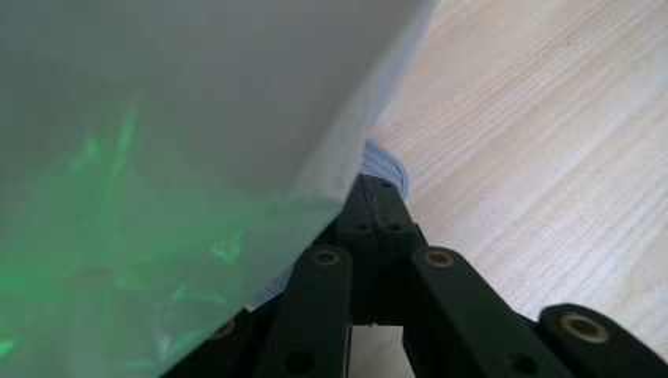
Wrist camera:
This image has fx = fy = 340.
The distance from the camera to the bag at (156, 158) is 5.6 in.
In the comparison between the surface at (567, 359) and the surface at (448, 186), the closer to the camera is the surface at (567, 359).
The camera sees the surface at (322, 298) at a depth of 2.3 in.
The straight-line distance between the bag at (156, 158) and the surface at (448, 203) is 4.7 in.
